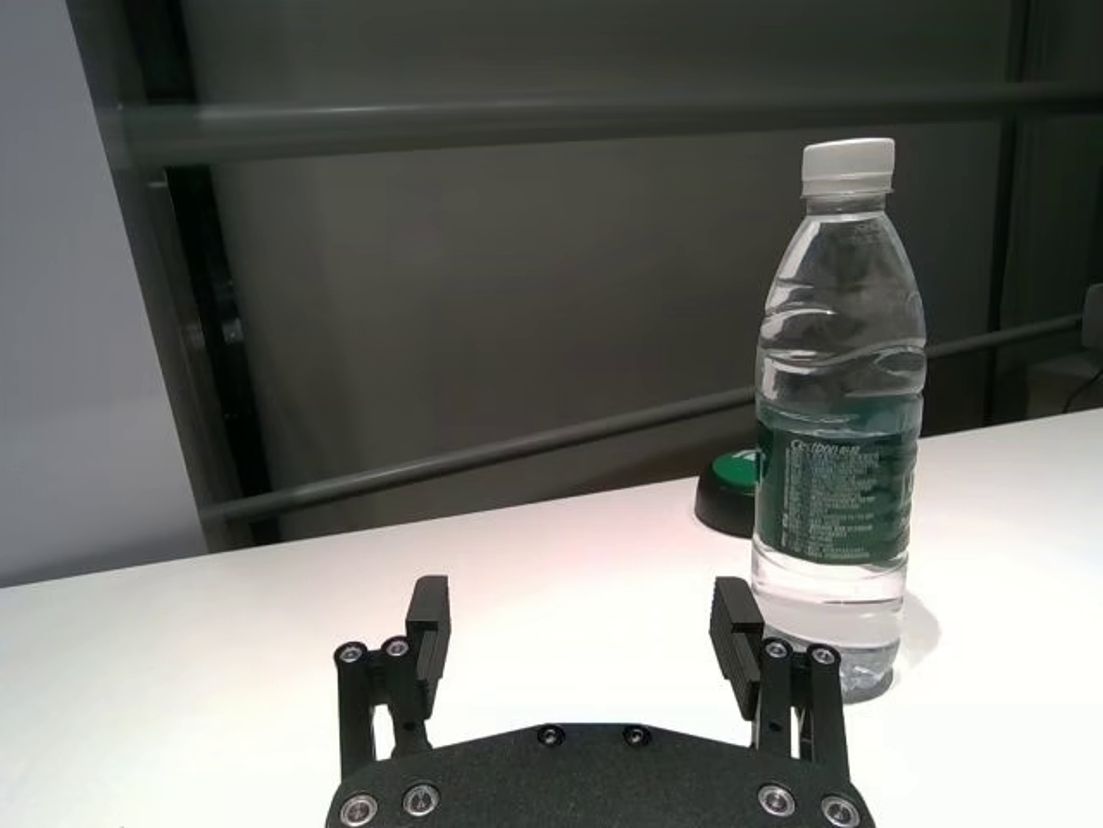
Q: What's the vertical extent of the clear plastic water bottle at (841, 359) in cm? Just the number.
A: 21.8
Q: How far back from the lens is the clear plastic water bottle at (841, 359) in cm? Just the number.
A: 24.3
